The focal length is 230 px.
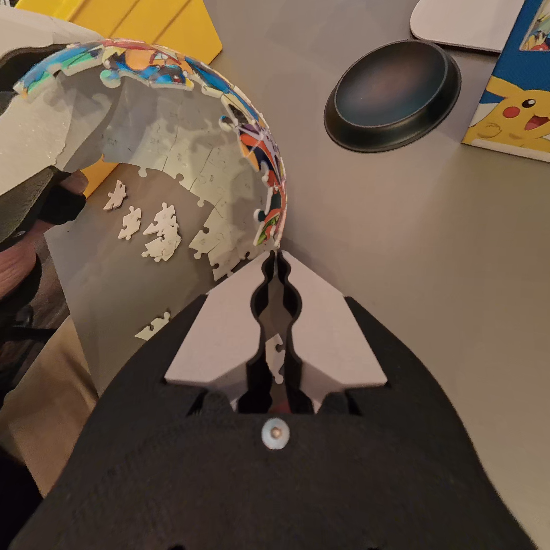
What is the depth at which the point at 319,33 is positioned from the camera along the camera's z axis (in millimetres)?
219

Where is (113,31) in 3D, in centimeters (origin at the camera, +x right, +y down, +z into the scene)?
(-14.8, -22.3, 21.1)

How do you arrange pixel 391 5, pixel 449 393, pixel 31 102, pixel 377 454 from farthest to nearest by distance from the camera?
pixel 391 5, pixel 449 393, pixel 31 102, pixel 377 454

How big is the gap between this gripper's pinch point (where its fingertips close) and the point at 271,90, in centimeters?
18.1

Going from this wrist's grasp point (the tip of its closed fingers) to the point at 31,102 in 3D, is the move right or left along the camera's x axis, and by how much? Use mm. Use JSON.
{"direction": "left", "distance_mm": 97}

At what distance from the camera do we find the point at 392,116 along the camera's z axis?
15.7 centimetres

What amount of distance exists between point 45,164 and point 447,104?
0.749 ft

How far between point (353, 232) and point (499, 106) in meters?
0.092

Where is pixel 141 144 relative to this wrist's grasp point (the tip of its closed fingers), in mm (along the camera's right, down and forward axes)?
(-92, -75, 6)

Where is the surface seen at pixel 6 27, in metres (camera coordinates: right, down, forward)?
(-0.100, -0.092, 0.086)

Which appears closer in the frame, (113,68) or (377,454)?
(377,454)

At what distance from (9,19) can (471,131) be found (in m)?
0.221

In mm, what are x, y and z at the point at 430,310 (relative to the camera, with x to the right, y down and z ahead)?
(89, 20, 132)

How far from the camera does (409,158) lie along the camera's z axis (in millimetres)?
158

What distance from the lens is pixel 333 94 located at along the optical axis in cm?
18.5

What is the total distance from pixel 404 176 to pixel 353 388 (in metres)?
0.151

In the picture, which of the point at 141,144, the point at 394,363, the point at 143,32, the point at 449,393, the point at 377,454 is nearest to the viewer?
the point at 377,454

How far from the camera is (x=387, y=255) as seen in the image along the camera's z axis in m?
0.148

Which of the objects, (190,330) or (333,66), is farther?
(333,66)

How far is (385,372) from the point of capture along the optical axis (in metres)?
0.067

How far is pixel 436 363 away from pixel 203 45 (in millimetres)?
372

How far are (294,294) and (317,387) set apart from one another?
40 millimetres

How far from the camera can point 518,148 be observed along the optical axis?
0.422 ft

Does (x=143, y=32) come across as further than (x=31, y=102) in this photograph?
Yes

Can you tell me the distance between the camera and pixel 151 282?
0.739 feet

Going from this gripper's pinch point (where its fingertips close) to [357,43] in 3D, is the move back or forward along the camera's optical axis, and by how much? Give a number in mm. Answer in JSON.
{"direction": "forward", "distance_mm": 46}

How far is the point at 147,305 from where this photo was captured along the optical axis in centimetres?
21.9
